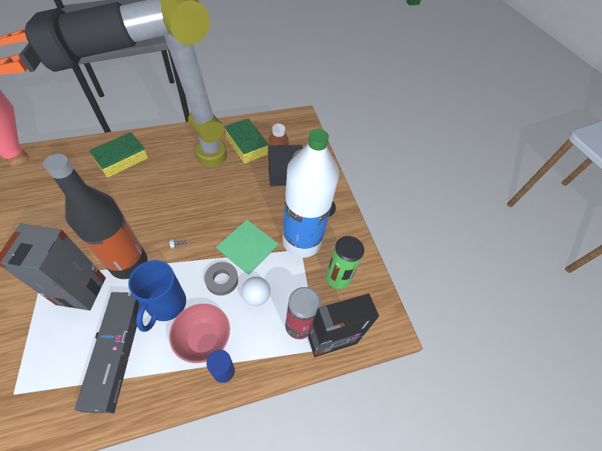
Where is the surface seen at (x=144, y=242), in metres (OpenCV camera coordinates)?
(-0.336, 0.036, 0.767)

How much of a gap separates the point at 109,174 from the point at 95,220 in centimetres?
33.5

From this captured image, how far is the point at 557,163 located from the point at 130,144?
82.99 inches

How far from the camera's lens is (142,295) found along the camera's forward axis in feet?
2.17

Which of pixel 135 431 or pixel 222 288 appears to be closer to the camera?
pixel 135 431

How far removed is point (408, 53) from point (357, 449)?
2.32 metres

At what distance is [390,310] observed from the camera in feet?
2.38

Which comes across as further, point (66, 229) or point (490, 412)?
point (490, 412)

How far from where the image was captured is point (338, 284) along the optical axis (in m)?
0.72

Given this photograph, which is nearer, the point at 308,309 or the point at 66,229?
the point at 308,309

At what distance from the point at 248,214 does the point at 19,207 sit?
0.50 metres

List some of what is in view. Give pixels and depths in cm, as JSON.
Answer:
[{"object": "cylinder", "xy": [220, 366], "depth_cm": 57.1}, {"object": "bottle", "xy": [96, 220], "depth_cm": 56.0}, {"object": "ball", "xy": [256, 291], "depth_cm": 66.7}]

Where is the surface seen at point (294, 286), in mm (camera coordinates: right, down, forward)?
(-13, 126, 737)

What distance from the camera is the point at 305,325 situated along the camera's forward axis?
23.88 inches

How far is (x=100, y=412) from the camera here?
1.898 ft

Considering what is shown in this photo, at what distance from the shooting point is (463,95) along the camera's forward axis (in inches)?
87.01

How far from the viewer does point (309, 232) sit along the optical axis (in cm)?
68.8

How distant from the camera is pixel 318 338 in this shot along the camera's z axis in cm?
59.0
